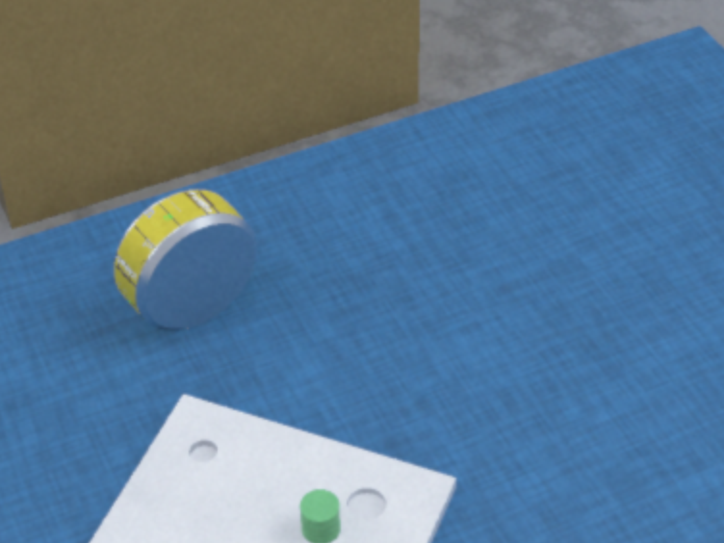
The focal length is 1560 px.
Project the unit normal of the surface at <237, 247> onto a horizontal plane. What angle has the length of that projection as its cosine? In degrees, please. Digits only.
0

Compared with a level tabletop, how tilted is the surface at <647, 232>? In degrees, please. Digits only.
0

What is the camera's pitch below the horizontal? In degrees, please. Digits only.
45

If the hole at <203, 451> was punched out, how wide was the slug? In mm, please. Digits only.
16

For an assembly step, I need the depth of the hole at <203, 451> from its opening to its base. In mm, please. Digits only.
6

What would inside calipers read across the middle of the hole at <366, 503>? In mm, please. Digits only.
22

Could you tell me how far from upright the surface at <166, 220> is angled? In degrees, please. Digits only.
76

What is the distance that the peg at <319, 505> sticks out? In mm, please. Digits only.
21

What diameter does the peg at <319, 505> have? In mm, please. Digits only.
21

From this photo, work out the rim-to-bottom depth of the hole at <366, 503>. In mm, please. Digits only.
5

